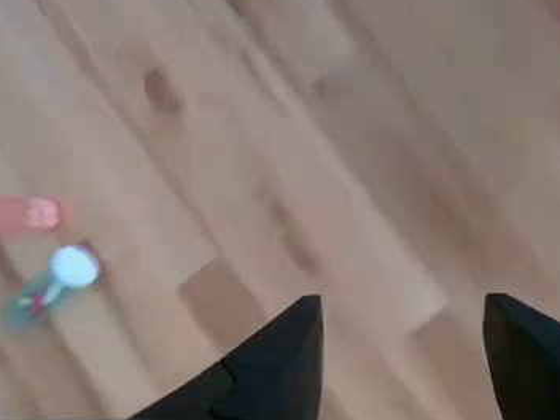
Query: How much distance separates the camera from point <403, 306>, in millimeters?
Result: 282 millimeters
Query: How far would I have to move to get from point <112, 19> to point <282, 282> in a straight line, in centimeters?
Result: 19.2 centimeters
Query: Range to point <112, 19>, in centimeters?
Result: 33.9 centimeters
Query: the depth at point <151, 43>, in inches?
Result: 13.0 inches
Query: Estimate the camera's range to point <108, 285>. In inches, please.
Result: 13.7 inches
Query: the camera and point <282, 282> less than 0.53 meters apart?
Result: yes
